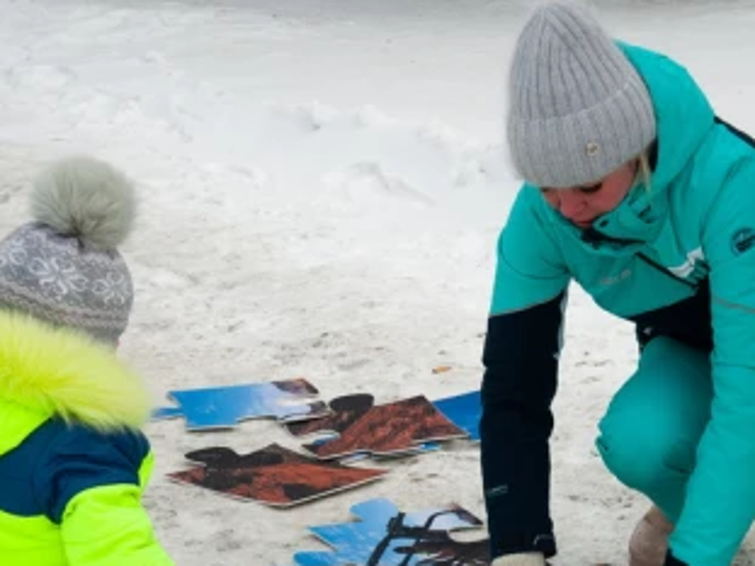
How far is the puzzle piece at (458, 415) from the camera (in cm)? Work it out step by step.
Edge pixels: (476, 390), (476, 441)
True span ≈ 12.5 cm
Span in the image = 441 - 390 = 51 px
Focal length ≈ 1850 px
Distance = focal length · true span / span in the image = 1850 · 12.5 / 51 = 453.4 cm
